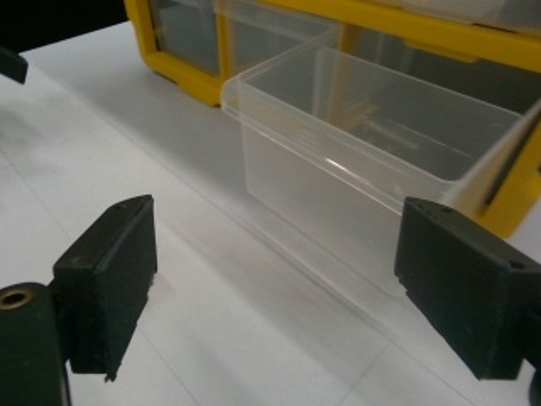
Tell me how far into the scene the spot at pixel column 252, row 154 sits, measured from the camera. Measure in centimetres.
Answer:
21.2
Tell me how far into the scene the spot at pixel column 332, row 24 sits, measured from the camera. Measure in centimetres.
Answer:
23.3
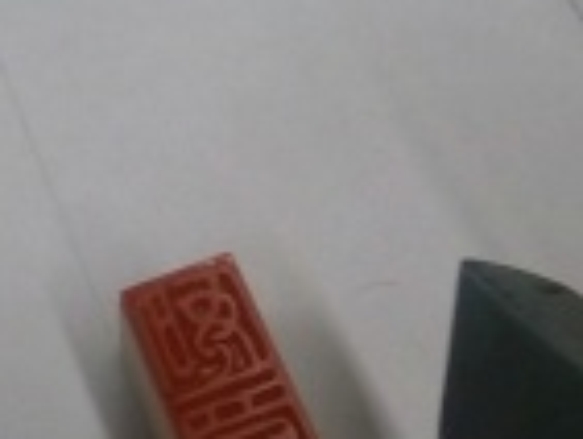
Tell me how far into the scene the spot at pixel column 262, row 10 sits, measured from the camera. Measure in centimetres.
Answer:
15.5
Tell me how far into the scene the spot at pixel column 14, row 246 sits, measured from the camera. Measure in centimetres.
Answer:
13.3
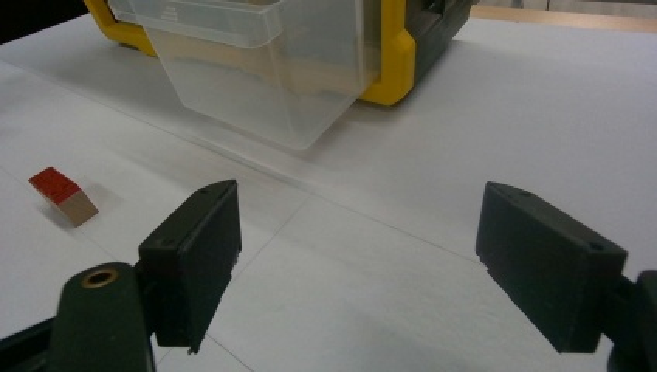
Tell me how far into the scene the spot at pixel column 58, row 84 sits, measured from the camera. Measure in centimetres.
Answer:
35.0
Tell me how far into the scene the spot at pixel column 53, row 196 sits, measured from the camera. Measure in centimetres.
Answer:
19.0
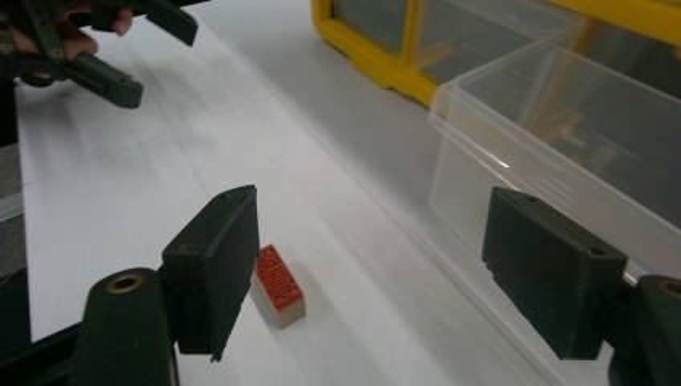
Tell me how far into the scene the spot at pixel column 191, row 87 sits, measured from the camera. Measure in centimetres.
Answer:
32.5
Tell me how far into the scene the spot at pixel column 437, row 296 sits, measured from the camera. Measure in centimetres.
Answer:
19.0
